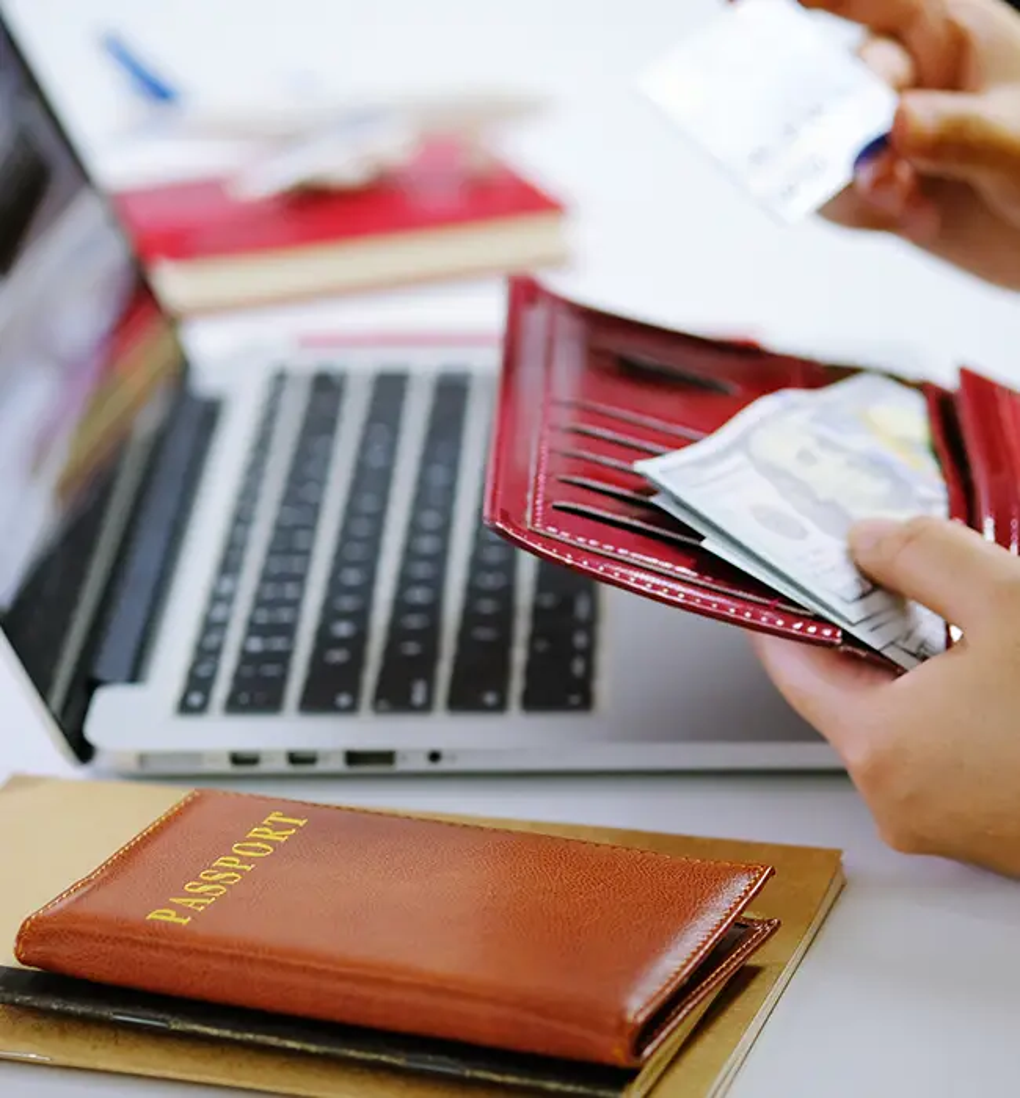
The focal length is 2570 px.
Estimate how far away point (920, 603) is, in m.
0.597
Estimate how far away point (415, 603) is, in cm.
68.4
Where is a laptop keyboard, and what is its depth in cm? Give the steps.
Location: (383, 568)
Opposite edges: (242, 480), (593, 700)
Size in pixels = √((593 − 242)² + (700 − 480)²) = 414 px
Actual size ≈ 11.1 cm
Distance from the camera = focal length × actual size ÷ size in pixels = 2570 × 11.1 ÷ 414 = 68.9 cm
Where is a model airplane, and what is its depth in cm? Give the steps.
Location: (316, 129)
Opposite edges: (143, 116), (532, 113)
Size in pixels = √((532 − 143)² + (116 − 113)²) = 389 px
Actual size ≈ 15.2 cm
Distance from the camera = focal length × actual size ÷ size in pixels = 2570 × 15.2 ÷ 389 = 100.4 cm
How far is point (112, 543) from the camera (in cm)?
70.6
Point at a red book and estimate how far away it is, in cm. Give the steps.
Location: (339, 234)
Opposite edges: (135, 247), (562, 218)
Size in pixels = √((562 − 135)² + (247 − 218)²) = 428 px
Actual size ≈ 15.4 cm
Distance from the camera = focal length × actual size ÷ size in pixels = 2570 × 15.4 ÷ 428 = 92.5 cm
